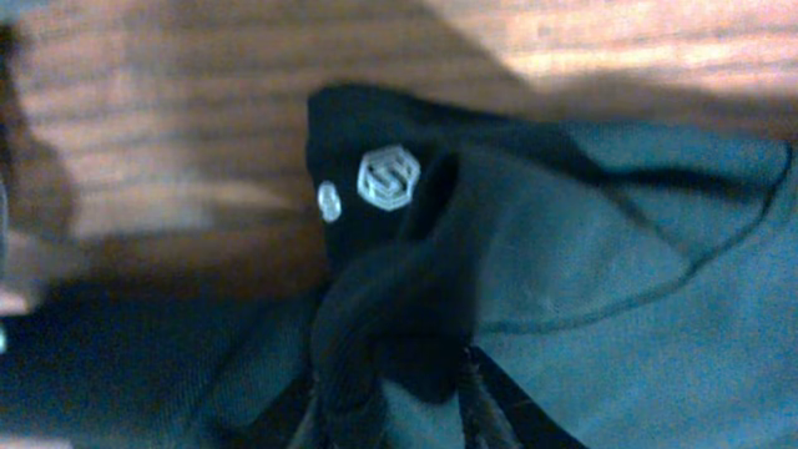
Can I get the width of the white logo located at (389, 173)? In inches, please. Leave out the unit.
0.6
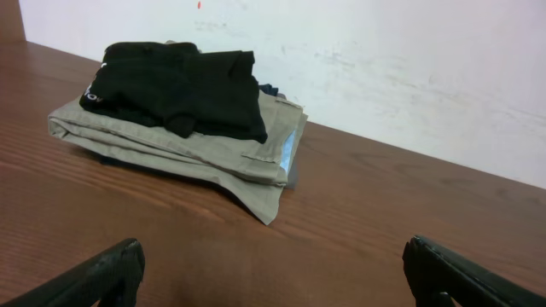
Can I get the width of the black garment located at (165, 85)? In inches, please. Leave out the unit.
7.9
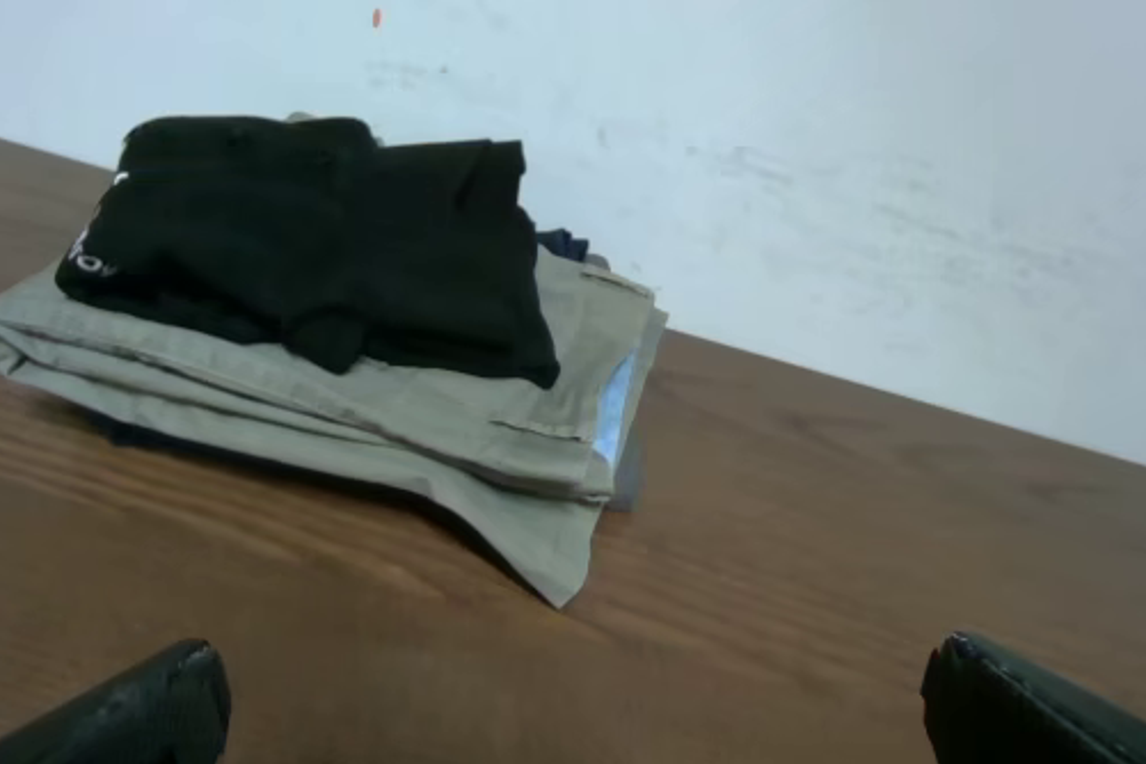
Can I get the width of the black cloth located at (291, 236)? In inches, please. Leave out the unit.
7.9
